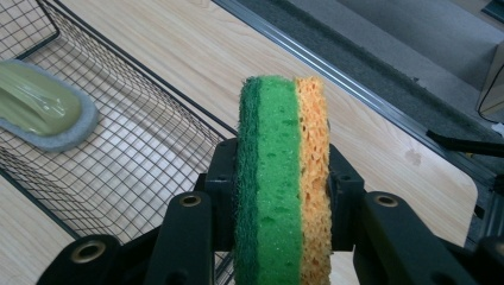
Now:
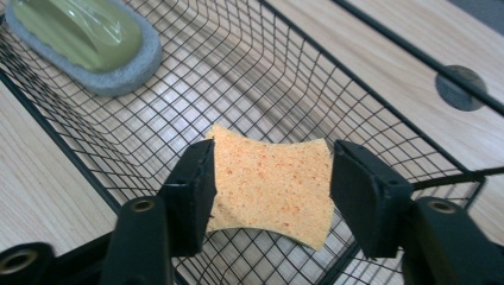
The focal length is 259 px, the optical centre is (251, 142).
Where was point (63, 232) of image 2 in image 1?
[24, 259]
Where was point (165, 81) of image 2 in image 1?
[102, 136]
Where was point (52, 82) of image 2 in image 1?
[7, 144]
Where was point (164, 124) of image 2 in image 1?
[103, 169]
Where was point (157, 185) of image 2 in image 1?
[99, 215]
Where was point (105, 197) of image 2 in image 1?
[62, 226]
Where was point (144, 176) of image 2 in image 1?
[88, 209]
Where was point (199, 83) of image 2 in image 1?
[128, 136]
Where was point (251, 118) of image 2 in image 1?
[168, 158]
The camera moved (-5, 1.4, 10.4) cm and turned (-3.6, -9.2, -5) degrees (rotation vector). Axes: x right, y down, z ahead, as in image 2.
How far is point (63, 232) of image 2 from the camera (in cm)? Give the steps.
In image 1: (24, 259)
Lens distortion: small
Without the rotation = (24, 259) rotated by (3.6, 9.2, 5) degrees = (86, 212)
Shift in x = 86 - 63 = 23 px
Pixels from centre = 86 - 251 = -165 px
Depth = (focal length · move right - pixels from centre · move ahead) / shift = (259 · (-5) - (-165) · 10.4) / 23 = (-1295 - (-1716)) / 23 = 421 / 23 = 18.3 cm
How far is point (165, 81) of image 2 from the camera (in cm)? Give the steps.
In image 1: (102, 136)
Lens distortion: small
Without the rotation = (102, 136) rotated by (3.6, 9.2, 5) degrees = (154, 110)
Shift in y = 110 - 81 = 29 px
Pixels from centre = 110 - 142 = -32 px
Depth = (focal length · move down - pixels from centre · move ahead) / shift = (259 · 1.4 - (-32) · 10.4) / 29 = (362.6 - (-332.8)) / 29 = 695.4 / 29 = 24.0 cm
